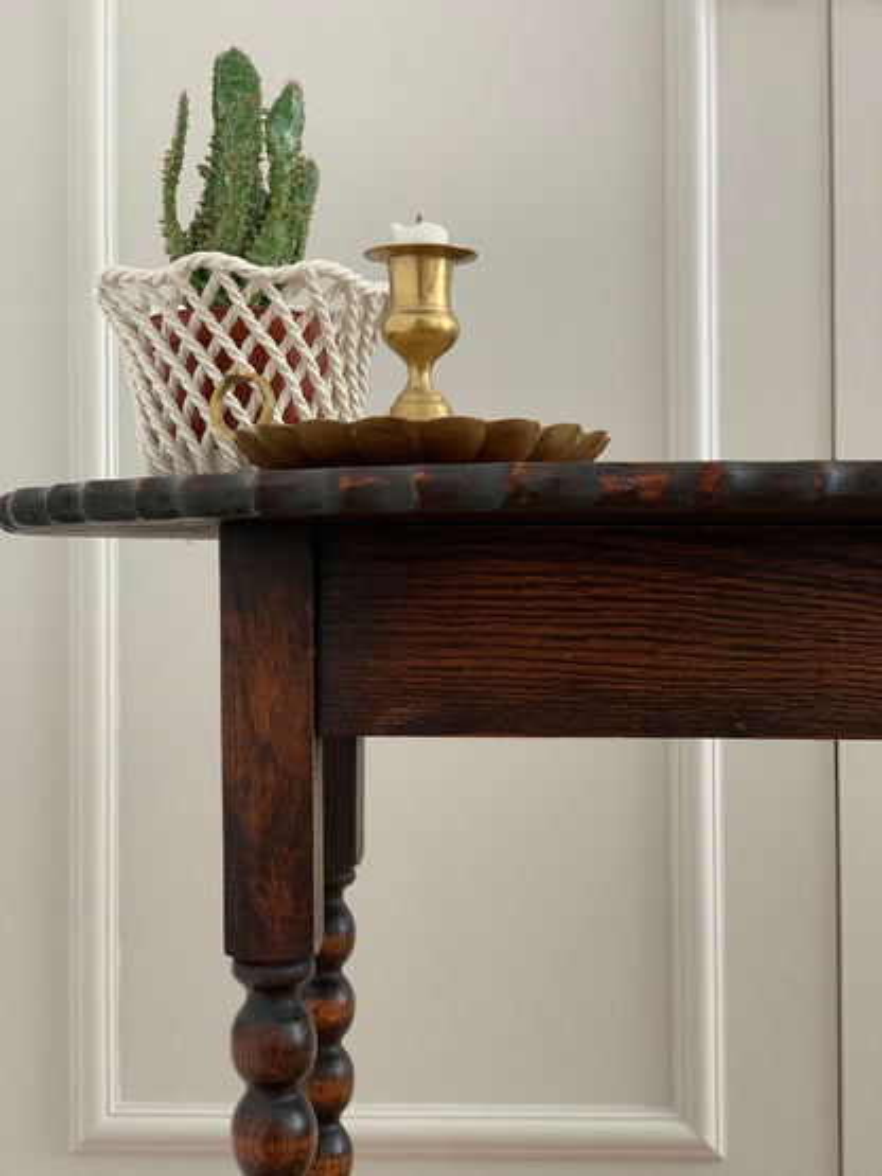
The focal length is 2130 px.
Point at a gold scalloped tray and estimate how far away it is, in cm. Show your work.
Pixel: (416, 443)
Edge pixels: (238, 443), (607, 439)
Size in pixels = √((607 - 238)² + (443 - 439)²) = 369 px
Real size ≈ 16.3 cm
Distance = focal length · real size / size in pixels = 2130 · 16.3 / 369 = 94.1 cm
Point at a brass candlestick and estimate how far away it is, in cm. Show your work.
Pixel: (420, 318)
Edge pixels: (420, 242), (420, 418)
Size in pixels = 418 - 242 = 176 px
Real size ≈ 9.3 cm
Distance = focal length · real size / size in pixels = 2130 · 9.3 / 176 = 112.6 cm
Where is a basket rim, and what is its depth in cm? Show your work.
Pixel: (236, 268)
Edge pixels: (102, 270), (386, 282)
Size in pixels = √((386 - 102)² + (282 - 270)²) = 284 px
Real size ≈ 14.4 cm
Distance = focal length · real size / size in pixels = 2130 · 14.4 / 284 = 108.0 cm
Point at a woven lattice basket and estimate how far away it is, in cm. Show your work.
Pixel: (242, 340)
Edge pixels: (128, 367), (378, 325)
Size in pixels = √((378 - 128)² + (367 - 325)²) = 254 px
Real size ≈ 13.0 cm
Distance = focal length · real size / size in pixels = 2130 · 13.0 / 254 = 109.0 cm
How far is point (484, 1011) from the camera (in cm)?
146.0
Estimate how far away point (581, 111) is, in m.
1.46
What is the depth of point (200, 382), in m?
1.09
